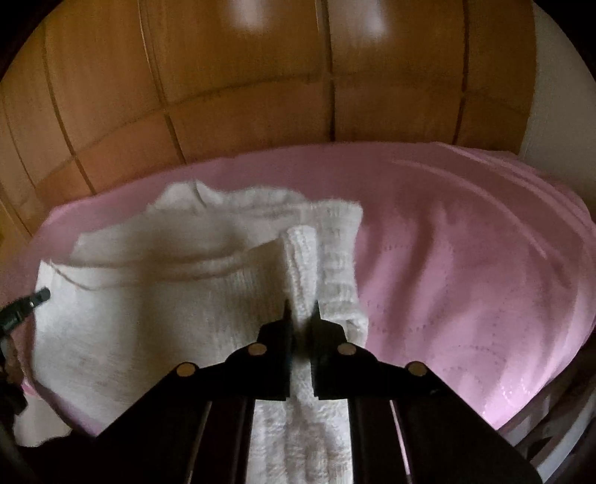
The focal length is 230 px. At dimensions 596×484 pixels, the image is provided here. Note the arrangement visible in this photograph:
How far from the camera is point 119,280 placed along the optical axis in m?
0.231

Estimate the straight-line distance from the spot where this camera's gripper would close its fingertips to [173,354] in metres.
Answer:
0.130

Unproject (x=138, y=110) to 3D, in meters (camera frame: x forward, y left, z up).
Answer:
(0.371, 0.371, 0.327)

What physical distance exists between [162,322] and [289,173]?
306 mm

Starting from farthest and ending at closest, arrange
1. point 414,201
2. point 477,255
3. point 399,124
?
point 399,124 > point 414,201 > point 477,255

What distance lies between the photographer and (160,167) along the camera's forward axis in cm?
48.9

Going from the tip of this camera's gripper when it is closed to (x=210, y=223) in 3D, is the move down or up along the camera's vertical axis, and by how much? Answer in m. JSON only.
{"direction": "up", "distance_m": 0.067}

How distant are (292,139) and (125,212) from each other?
0.402 meters

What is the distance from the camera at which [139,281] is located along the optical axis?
22.7 centimetres

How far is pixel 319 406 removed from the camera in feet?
0.368

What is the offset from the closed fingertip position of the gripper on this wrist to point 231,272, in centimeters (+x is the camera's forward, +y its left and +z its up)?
(7.6, 6.0, 1.5)

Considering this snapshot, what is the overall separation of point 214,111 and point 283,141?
0.170 meters

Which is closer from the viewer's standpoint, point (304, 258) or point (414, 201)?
point (304, 258)

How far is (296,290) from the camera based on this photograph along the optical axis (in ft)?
0.420

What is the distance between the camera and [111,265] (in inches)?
9.76

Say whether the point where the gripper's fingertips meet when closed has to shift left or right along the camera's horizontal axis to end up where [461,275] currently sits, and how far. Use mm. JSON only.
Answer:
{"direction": "right", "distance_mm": 176}

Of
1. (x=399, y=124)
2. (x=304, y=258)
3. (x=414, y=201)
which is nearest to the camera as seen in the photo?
(x=304, y=258)

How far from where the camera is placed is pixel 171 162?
0.484 meters

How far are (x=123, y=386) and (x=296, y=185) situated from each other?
35.7 cm

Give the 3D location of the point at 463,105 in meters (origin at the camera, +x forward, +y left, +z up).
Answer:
(0.359, -0.401, 0.344)

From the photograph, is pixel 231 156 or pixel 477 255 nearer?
pixel 477 255

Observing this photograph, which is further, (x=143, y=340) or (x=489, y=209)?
(x=489, y=209)

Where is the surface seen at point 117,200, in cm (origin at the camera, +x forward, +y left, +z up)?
(44.7, 45.6, 12.5)

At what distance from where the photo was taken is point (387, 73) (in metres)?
0.342

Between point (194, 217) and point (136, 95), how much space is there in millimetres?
391

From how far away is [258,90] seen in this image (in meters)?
0.381

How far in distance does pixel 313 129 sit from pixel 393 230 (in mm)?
316
